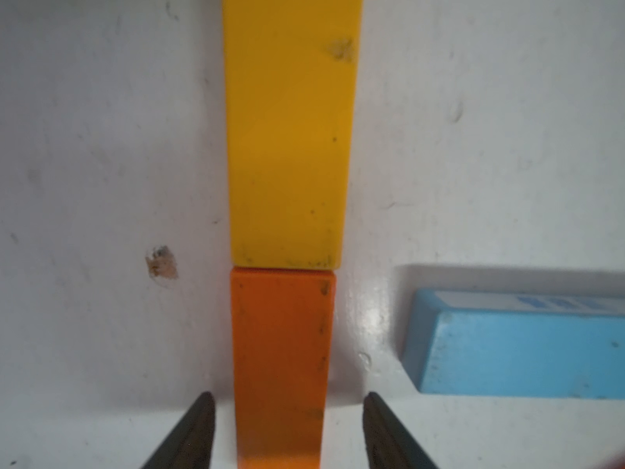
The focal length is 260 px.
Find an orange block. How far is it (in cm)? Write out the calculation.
Position in the image: (281, 345)
Endpoints: (233, 368), (328, 368)
Apparent span = 328 - 233 = 95 px
Physical span ≈ 2.7 cm
Depth = focal length · physical span / apparent span = 260 · 2.7 / 95 = 7.4 cm
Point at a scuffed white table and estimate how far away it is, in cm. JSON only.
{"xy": [43, 163], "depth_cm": 7.4}
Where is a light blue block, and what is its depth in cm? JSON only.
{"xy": [521, 348], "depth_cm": 7.7}
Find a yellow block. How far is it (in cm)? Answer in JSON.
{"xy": [288, 133], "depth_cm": 6.0}
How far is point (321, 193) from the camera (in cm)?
6.3
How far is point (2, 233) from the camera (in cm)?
8.0
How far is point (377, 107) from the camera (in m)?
0.069
